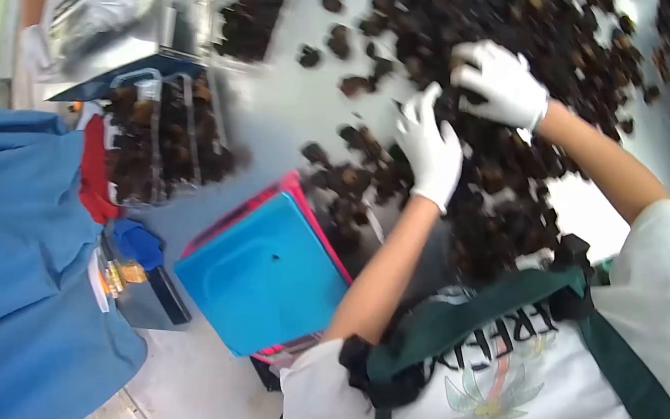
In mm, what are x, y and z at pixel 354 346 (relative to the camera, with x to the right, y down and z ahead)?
(19, 138, 288)

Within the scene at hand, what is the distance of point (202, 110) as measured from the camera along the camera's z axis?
509 mm

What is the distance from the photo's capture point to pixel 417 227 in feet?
1.206

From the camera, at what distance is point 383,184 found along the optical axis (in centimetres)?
51.5

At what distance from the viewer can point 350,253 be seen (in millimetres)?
540

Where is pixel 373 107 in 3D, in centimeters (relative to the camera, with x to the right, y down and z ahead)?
(6.3, -16.7, 48.9)

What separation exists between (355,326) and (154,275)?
587 millimetres

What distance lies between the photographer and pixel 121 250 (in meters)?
0.697

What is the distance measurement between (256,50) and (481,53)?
0.374 metres

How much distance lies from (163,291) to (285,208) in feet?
1.629

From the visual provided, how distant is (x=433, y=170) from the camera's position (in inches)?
15.11

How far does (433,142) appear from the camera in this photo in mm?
377

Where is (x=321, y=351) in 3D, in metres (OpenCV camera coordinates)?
(-0.015, 0.160, 0.323)

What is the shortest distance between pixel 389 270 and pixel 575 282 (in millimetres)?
215

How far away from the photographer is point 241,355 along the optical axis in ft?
1.800

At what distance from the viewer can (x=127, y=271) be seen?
2.256 ft
